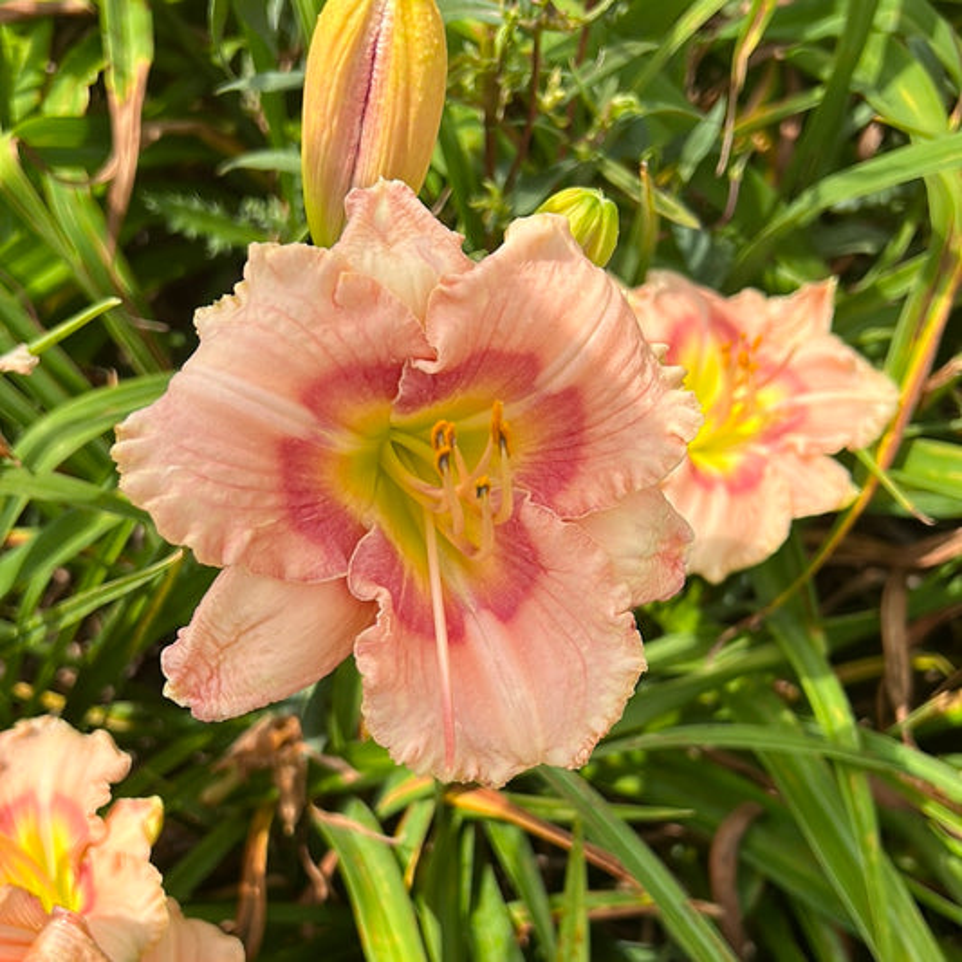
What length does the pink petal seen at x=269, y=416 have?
6.6 cm
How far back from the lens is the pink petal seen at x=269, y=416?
40.2 cm
